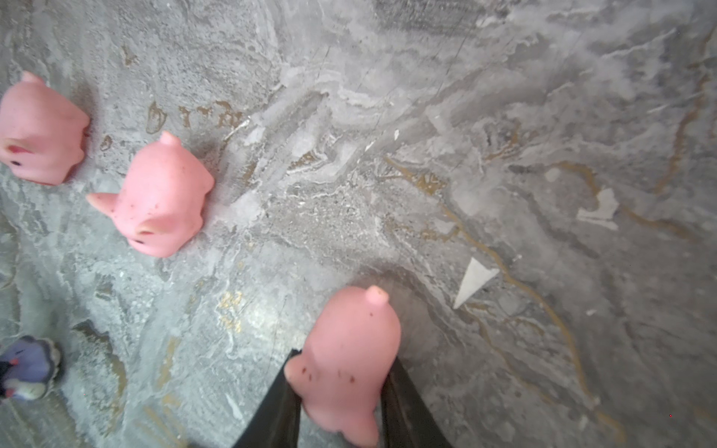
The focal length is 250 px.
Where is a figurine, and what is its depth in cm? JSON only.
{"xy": [337, 374], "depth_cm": 7.2}
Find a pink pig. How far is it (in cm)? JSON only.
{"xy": [155, 209], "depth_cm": 10.0}
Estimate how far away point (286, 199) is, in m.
0.114
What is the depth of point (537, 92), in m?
0.097
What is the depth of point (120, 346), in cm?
12.5
